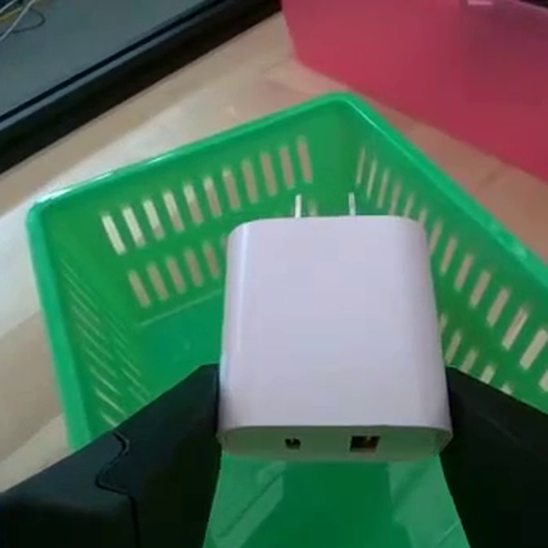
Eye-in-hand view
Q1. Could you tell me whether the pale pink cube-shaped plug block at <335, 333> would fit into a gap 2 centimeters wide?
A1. No

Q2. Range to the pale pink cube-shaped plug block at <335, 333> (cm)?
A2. Around 9.5 centimeters

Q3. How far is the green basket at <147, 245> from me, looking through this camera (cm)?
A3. Around 17.8 centimeters

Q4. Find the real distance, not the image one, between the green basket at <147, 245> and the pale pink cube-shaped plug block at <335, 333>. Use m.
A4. Around 0.101 meters

